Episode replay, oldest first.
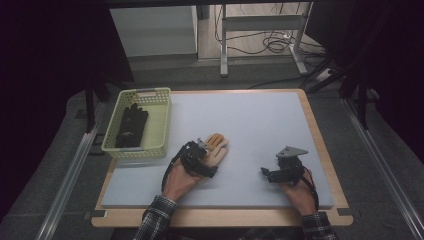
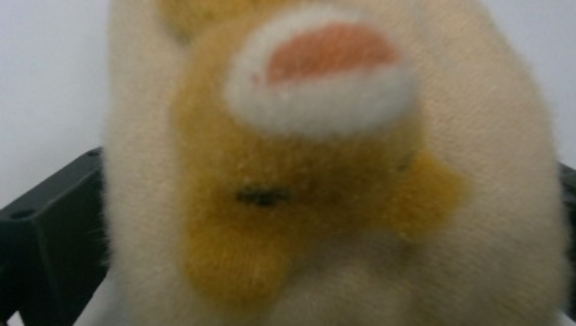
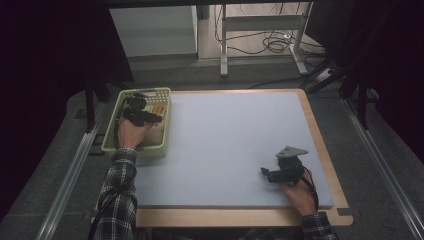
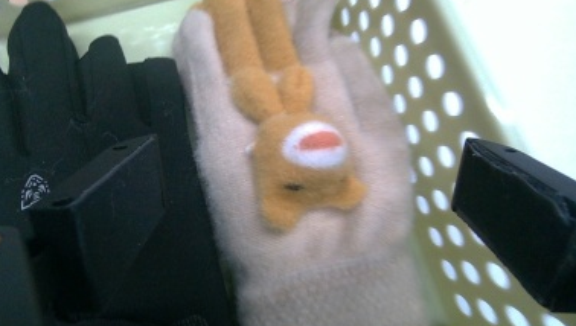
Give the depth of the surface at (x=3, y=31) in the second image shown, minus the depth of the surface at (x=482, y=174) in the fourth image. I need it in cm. 3.3 cm
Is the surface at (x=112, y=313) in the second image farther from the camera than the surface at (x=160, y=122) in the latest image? Nope
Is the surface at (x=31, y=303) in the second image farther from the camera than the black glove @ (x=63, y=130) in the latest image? Nope
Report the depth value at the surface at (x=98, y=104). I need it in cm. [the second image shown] Approx. 10.7 cm
